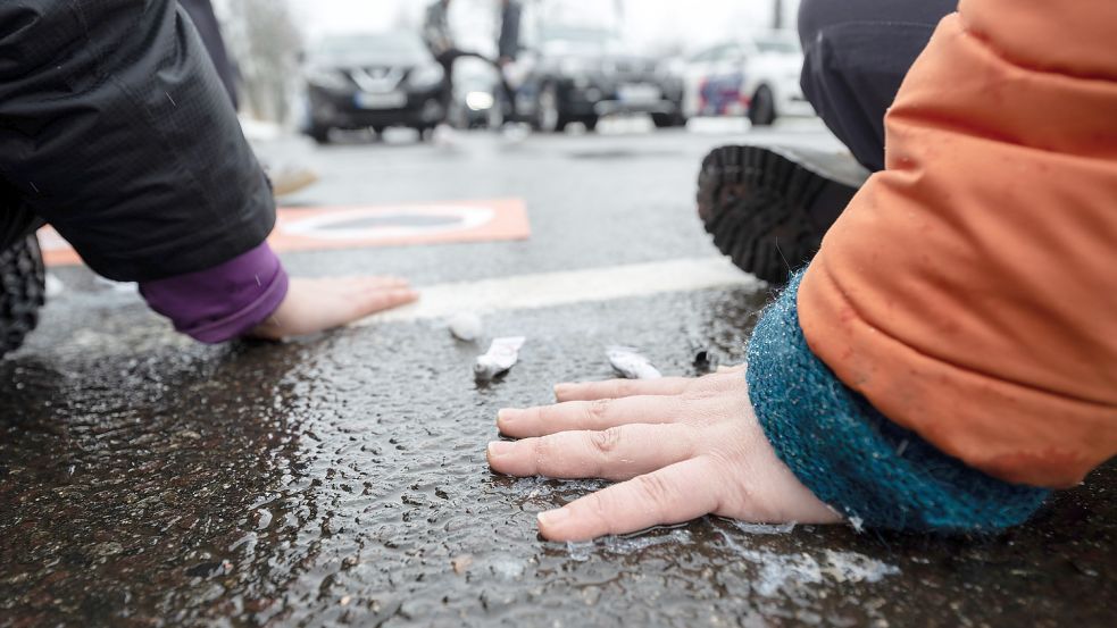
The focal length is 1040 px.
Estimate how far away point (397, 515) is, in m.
0.536
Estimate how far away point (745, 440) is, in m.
0.538
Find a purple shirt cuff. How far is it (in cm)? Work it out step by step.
Position in the image: (222, 295)
Edge pixels: (152, 309), (286, 279)
Span in the image = √((286 - 152)² + (309 - 279)²) = 137 px
Real span ≈ 9.8 cm
Distance from the camera = focal length · real span / span in the image = 1040 · 9.8 / 137 = 74.4 cm
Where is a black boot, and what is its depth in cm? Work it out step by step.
Position in the image: (773, 204)
Edge pixels: (702, 220), (864, 182)
Span in the image = √((864 - 702)² + (220 - 182)²) = 166 px
Real span ≈ 13.3 cm
Distance from the camera = focal length · real span / span in the image = 1040 · 13.3 / 166 = 83.3 cm
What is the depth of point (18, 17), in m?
0.566
